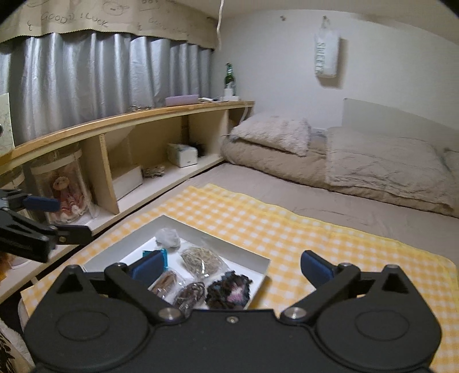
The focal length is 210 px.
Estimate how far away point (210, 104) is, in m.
0.877
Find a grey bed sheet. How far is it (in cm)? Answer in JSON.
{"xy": [373, 213], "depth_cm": 69.6}
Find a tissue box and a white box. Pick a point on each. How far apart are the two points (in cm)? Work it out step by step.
Tissue box: pixel (182, 155), depth: about 92.2 cm
White box: pixel (126, 178), depth: about 69.0 cm
Difference in the image plane: about 19.2 cm
Depth difference = 92.2 - 69.0 = 23.2 cm
Distance = sqrt(difference in the image plane^2 + depth difference^2) = sqrt(19.2^2 + 23.2^2) = 30.1 cm
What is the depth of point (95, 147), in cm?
49.1
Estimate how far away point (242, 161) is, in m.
1.038
